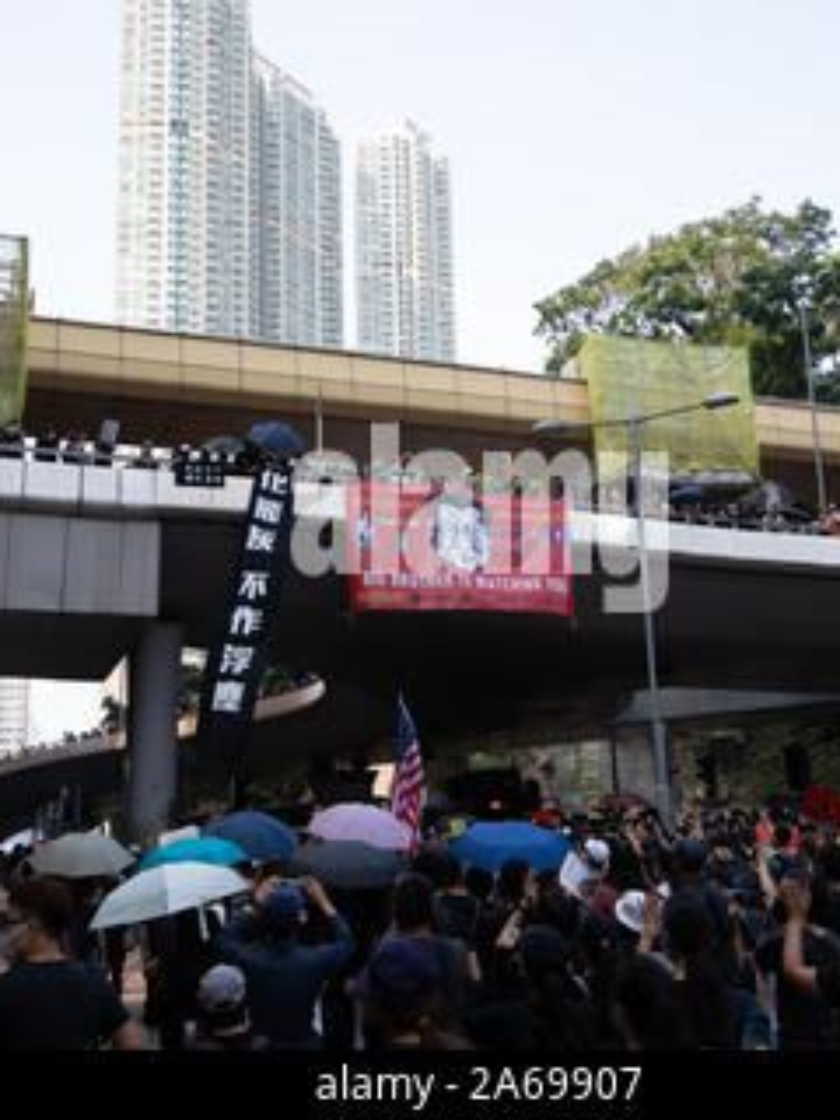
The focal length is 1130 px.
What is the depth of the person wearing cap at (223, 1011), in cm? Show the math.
Edges: (226, 963), (226, 1048)
Physical size ≈ 33.3 cm
Size in the image = 1048 - 963 = 85 px
Depth = focal length · physical size / size in the image = 1130 · 33.3 / 85 = 442.7 cm
